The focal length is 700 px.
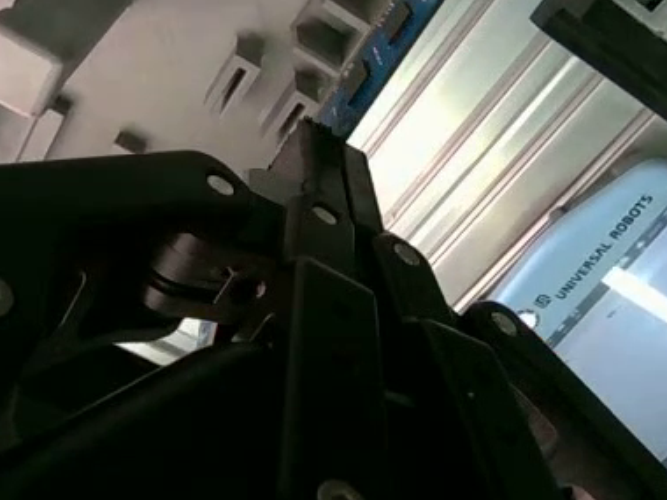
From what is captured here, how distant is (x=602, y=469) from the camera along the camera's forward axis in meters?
0.106

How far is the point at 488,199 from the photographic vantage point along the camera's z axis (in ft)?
1.414

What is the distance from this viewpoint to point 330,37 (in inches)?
13.54

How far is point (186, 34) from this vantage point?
35.7 cm

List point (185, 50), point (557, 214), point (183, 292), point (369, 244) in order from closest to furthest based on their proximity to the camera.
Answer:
point (183, 292) < point (369, 244) < point (185, 50) < point (557, 214)

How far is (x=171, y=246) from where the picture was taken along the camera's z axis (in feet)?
0.338

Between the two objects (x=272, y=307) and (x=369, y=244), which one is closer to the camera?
(x=272, y=307)

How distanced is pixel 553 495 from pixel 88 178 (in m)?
0.071

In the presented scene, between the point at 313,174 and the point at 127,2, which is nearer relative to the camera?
the point at 313,174

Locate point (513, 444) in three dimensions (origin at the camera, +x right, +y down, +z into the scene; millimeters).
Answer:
(21, 23, 87)

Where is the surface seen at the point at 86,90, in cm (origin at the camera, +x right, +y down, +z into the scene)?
(-13.6, -8.8, 37.0)

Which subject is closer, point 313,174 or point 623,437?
point 623,437

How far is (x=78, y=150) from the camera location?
15.37 inches

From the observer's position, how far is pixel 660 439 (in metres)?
0.524

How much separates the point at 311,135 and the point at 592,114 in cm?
29.4

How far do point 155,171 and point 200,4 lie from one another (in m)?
0.274

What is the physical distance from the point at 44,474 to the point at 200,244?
0.157 ft

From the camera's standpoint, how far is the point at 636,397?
0.494 metres

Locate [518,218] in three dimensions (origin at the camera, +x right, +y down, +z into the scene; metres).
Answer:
(0.114, -0.020, 0.440)

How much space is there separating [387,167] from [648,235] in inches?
6.04

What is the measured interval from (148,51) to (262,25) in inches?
2.48

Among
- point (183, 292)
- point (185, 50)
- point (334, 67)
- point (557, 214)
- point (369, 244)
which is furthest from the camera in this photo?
point (557, 214)

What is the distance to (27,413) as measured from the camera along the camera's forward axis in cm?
7.7
